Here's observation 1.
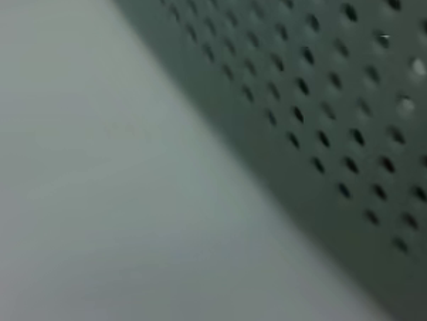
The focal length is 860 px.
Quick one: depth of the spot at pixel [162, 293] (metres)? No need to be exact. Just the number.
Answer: 0.25
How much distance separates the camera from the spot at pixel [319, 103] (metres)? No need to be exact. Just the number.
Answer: 0.21
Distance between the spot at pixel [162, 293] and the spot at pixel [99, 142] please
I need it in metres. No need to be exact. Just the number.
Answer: 0.06
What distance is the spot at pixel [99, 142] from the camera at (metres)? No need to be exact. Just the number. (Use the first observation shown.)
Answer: 0.28
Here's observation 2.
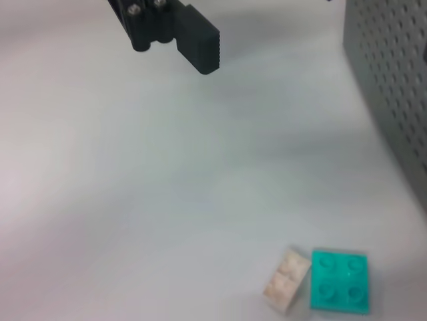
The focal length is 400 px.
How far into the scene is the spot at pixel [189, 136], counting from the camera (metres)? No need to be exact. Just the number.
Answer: 0.31
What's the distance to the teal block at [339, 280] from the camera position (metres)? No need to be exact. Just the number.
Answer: 0.23
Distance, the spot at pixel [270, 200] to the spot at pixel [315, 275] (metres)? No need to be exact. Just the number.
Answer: 0.06
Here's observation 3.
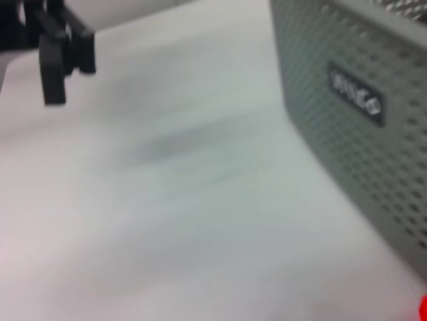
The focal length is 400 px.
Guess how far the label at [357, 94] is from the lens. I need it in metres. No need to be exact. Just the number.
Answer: 0.23
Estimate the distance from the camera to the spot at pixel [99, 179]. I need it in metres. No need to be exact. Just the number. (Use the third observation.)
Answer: 0.39
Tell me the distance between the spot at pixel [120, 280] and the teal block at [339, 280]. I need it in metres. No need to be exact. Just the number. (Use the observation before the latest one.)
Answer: 0.14
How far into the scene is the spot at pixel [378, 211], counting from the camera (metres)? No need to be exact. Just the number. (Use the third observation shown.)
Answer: 0.26
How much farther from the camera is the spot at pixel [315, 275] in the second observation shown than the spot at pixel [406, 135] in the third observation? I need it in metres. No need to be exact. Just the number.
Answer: 0.04
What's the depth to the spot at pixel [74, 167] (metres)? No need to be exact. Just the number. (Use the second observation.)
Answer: 0.32
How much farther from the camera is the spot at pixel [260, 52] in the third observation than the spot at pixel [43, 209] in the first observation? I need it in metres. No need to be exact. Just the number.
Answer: 0.24
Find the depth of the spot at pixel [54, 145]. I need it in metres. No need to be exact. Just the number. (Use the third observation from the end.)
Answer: 0.28
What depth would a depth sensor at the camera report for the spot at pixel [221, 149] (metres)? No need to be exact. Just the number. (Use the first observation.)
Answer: 0.28
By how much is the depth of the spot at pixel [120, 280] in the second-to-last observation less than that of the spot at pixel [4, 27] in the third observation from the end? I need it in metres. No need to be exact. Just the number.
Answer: 0.05
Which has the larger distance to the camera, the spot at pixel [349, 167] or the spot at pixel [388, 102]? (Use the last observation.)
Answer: spot at pixel [349, 167]
